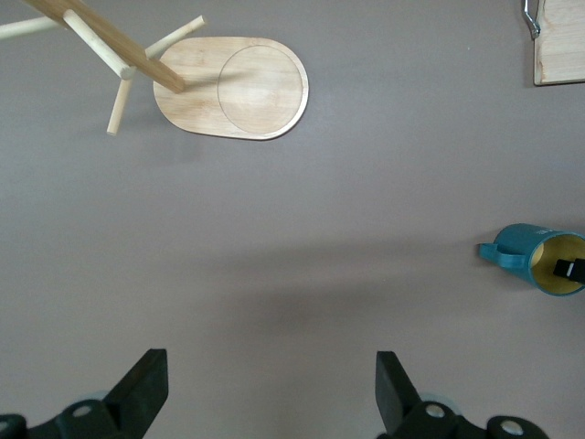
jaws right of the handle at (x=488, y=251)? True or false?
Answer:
false
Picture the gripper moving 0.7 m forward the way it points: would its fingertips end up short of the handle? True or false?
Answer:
false
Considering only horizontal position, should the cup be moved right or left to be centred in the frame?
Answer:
left
